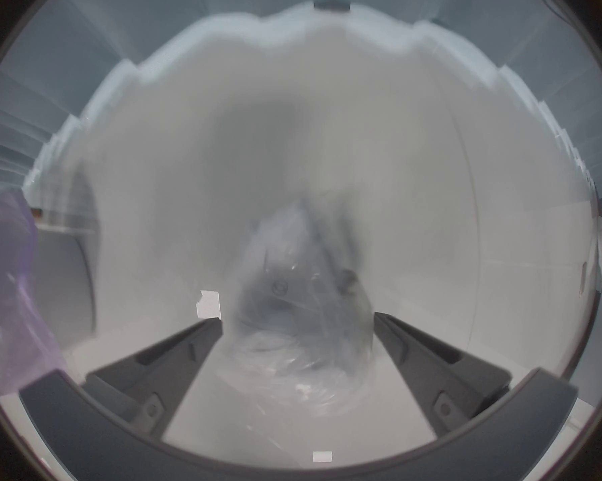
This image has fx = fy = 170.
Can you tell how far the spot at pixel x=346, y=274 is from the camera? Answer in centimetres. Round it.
About 14 cm
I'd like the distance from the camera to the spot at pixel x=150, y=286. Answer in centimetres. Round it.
About 14 cm
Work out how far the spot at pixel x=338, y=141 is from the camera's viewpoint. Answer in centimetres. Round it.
About 14 cm
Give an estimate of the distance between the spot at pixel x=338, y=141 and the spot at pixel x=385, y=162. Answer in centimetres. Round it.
About 5 cm
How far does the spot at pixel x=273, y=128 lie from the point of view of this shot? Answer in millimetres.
About 145 mm
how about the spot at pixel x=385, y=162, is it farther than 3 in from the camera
Yes
